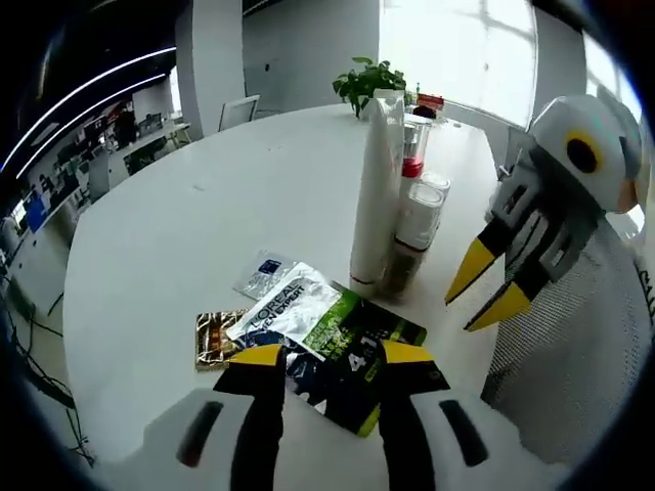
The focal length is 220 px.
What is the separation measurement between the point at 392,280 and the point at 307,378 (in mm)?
116

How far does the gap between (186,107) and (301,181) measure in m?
2.858

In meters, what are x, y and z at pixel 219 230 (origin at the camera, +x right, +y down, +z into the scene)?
(-0.174, -0.022, 0.299)

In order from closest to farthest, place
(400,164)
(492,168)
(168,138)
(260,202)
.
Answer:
1. (400,164)
2. (260,202)
3. (492,168)
4. (168,138)

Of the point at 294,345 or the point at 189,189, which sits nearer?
the point at 294,345

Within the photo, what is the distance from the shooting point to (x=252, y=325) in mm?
192

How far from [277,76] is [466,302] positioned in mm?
3423

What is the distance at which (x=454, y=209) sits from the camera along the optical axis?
348 millimetres

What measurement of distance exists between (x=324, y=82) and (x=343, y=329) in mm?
2923

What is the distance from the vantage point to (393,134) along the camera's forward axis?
0.365ft

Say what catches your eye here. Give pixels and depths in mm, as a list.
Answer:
- white sachet (287, 307): 206 mm
- tall white tube (377, 189): 128 mm
- small blue-white sachet (264, 274): 240 mm
- green-black packet (343, 338): 184 mm
- round white table (205, 225): 310 mm
- potted plant (368, 82): 756 mm

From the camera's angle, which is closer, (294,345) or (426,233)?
(426,233)

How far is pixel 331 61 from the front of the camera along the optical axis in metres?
1.951

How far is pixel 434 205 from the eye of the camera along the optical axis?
0.136 meters

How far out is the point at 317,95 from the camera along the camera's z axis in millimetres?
2339

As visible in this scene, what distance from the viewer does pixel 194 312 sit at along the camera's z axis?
0.648 ft

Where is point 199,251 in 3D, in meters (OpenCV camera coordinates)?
(-0.191, 0.009, 0.267)

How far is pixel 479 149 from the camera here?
728 millimetres
